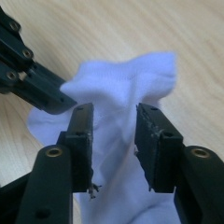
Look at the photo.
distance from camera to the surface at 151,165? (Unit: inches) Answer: 3.2 in
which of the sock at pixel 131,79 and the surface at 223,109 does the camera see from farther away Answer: the surface at 223,109
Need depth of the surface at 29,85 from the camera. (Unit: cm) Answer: 12.9 cm
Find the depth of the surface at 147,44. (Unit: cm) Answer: 23.8 cm
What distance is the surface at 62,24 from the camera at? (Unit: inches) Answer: 9.8 in
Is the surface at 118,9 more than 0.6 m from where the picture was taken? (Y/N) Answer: N
